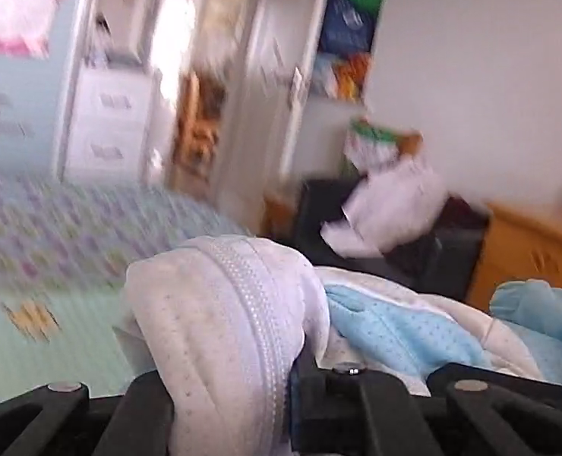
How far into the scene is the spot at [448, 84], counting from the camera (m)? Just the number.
2.26
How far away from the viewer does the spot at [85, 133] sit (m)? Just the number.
2.36
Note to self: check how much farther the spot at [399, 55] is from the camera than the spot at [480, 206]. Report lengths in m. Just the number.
0.41
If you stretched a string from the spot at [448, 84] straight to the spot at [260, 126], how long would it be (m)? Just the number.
1.14
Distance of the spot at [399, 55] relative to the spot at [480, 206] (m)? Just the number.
0.86
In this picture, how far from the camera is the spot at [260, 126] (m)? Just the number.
3.05
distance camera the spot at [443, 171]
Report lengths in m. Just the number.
2.26
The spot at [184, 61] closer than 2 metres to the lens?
No.
